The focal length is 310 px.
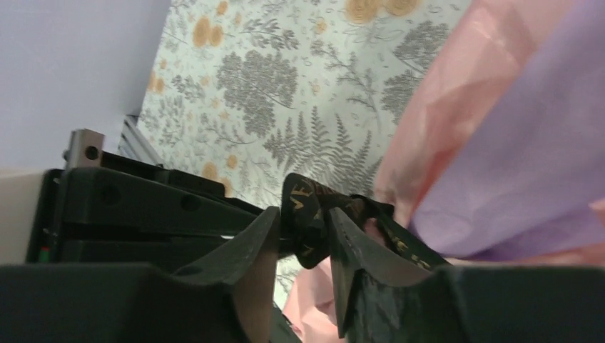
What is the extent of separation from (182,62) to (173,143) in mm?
133

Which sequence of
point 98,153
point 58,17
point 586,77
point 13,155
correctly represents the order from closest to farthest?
1. point 586,77
2. point 98,153
3. point 58,17
4. point 13,155

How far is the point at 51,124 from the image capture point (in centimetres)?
55.4

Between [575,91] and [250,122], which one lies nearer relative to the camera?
[575,91]

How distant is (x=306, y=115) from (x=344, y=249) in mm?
266

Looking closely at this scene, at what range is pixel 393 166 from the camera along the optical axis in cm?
23.2

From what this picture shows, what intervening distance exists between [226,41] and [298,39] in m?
0.135

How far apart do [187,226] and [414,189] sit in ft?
0.485

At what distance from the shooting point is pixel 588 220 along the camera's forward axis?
15.5cm

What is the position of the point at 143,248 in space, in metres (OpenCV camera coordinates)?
(-0.067, 0.030, 0.126)

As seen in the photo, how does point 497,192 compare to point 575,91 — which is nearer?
point 575,91

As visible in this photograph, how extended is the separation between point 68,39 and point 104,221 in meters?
0.551

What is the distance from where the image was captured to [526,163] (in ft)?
0.434

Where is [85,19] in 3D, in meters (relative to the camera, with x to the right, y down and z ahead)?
(-0.363, -0.256, 0.502)

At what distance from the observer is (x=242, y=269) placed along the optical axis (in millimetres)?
74

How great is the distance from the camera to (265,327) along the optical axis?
101 mm

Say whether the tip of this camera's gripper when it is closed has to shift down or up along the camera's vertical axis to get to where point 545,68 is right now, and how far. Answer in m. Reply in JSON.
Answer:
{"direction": "up", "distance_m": 0.059}

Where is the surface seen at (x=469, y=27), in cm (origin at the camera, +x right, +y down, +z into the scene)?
(9.9, -8.9, 18.4)

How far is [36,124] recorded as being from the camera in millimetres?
538

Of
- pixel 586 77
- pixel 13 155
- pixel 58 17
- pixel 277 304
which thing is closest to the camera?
pixel 586 77

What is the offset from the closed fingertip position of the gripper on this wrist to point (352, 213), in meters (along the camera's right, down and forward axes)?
(0.029, 0.005, 0.038)

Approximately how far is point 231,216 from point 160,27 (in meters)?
0.579

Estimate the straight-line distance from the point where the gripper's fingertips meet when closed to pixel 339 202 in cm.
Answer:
3.9

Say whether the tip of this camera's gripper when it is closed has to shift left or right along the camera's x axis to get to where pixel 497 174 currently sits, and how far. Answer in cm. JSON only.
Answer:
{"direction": "right", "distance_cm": 9.0}

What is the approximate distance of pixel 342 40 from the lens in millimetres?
314

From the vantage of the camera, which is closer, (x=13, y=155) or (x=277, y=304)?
(x=277, y=304)

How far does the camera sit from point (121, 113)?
629 mm
